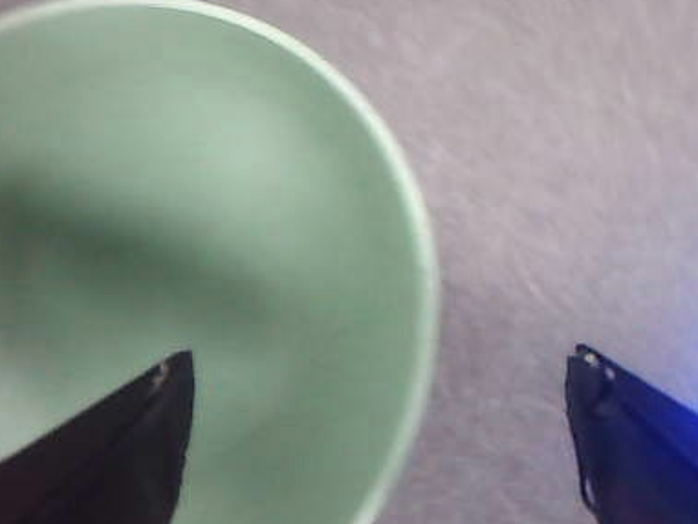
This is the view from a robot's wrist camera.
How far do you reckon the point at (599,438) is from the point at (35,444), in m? 0.064 m
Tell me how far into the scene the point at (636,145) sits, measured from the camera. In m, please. 0.306 m
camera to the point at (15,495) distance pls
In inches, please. 3.0 in
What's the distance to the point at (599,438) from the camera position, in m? 0.102 m
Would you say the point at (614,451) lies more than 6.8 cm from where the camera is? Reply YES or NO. YES
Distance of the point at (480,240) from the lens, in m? 0.302 m
